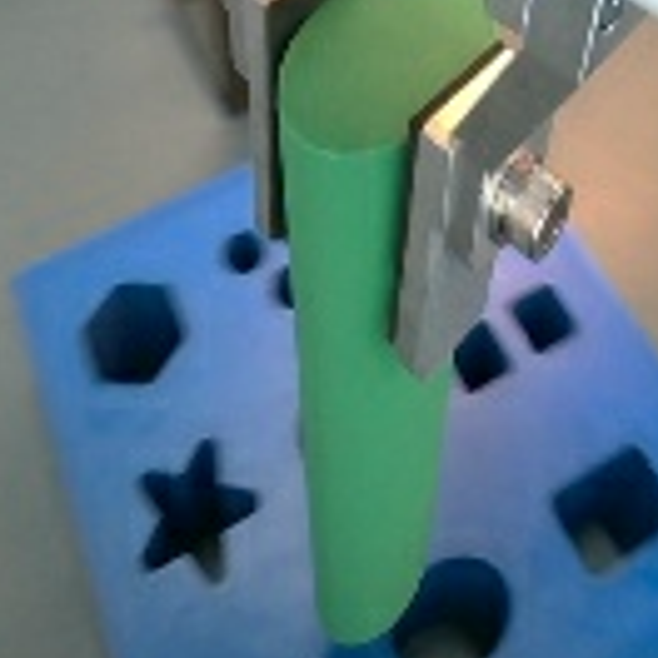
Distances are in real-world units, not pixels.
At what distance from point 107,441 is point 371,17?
0.201 metres

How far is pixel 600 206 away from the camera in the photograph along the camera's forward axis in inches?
16.56

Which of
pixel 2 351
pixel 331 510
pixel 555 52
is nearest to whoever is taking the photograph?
pixel 555 52

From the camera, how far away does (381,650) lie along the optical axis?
0.260 metres

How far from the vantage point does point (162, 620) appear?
26.4 centimetres

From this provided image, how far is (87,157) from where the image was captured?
43.6 cm

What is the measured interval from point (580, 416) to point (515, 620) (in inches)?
2.79

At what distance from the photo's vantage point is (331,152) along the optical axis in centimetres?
11.9

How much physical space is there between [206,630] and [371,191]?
6.86 inches

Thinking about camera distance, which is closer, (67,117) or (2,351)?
(2,351)

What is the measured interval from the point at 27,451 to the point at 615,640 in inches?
10.04

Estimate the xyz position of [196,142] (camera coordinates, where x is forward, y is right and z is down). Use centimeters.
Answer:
(44.2, -7.4, -7.8)

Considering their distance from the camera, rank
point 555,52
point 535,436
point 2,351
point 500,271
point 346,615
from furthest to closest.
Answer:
point 2,351 > point 500,271 > point 535,436 > point 346,615 > point 555,52

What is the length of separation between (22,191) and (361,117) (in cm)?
34.8

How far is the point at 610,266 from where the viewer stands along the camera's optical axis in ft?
1.320

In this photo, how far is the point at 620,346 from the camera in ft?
1.044

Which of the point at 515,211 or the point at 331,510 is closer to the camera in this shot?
the point at 515,211

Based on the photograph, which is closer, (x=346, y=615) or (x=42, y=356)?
(x=346, y=615)

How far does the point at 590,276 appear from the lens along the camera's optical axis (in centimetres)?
33.5

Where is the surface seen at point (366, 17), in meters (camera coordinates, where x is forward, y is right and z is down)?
(0.134, 0.006, -0.039)

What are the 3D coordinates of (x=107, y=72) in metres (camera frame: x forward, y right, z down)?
(0.468, -0.131, -0.113)

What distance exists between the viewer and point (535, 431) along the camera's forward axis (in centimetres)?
30.0

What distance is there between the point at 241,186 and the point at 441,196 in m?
0.249
